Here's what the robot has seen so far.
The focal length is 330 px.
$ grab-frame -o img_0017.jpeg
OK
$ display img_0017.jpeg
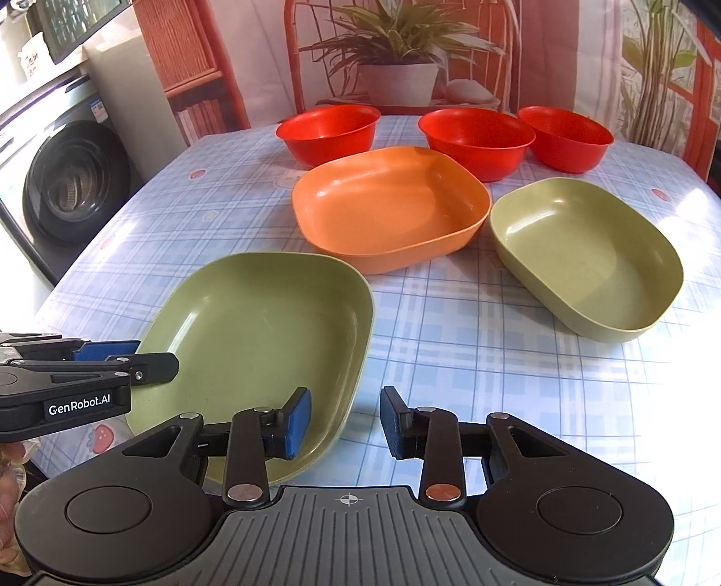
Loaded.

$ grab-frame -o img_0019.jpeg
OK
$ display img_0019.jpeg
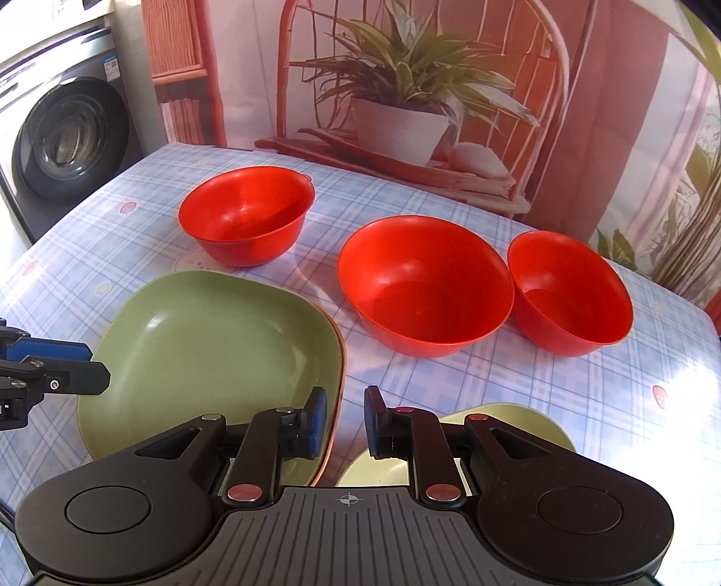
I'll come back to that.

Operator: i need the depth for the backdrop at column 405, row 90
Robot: Roughly 38.4cm.
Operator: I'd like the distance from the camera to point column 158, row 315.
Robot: Roughly 19.1cm.
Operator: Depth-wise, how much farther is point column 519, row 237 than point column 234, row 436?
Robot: Roughly 16.4cm.
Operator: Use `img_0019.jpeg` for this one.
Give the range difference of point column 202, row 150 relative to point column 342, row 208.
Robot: Roughly 12.0cm.
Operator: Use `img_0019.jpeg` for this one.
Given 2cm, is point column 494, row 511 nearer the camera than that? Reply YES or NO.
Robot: NO.
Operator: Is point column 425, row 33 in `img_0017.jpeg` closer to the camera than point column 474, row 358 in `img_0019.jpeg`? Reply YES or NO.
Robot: NO.
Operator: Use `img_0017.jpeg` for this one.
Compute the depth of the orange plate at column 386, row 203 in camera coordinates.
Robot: Roughly 29.2cm.
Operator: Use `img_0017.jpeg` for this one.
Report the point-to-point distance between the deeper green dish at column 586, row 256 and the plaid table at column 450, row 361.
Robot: Roughly 14.9cm.
